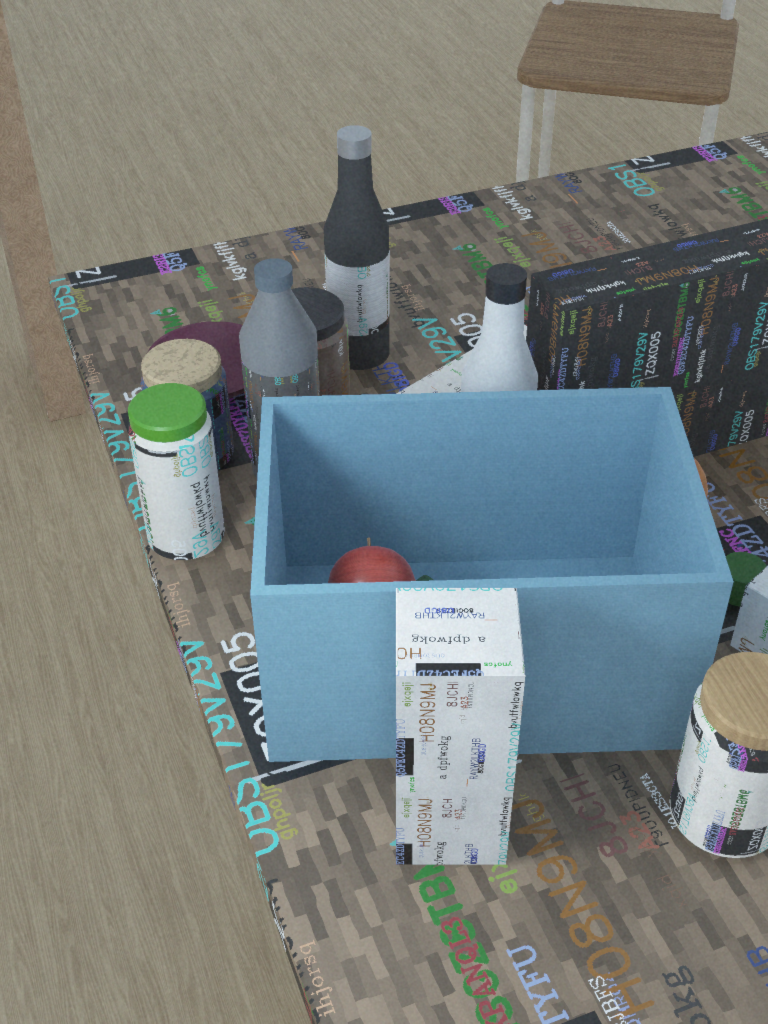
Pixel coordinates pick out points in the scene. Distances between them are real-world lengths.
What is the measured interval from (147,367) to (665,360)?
0.429 m

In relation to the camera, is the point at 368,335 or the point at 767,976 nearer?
the point at 767,976

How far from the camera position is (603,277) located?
1.016 m

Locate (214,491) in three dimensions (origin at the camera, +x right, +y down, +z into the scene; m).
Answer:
(-0.135, -0.016, 1.032)

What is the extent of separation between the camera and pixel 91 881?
5.971ft

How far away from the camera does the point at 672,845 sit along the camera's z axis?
2.826 feet

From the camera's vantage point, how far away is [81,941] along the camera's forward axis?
69.00 inches

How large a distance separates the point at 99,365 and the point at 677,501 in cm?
61.6

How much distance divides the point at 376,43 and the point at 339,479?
324.9 centimetres

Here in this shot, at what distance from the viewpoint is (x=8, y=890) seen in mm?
1810

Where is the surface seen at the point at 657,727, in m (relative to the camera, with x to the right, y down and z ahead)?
(0.191, 0.150, 0.901)

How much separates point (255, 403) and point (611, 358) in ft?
0.961

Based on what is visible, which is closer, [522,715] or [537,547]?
[522,715]

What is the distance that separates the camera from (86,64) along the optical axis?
3827 mm

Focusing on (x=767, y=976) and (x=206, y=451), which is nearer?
(x=767, y=976)

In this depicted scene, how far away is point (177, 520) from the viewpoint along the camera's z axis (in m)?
1.025

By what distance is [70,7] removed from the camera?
163.28 inches
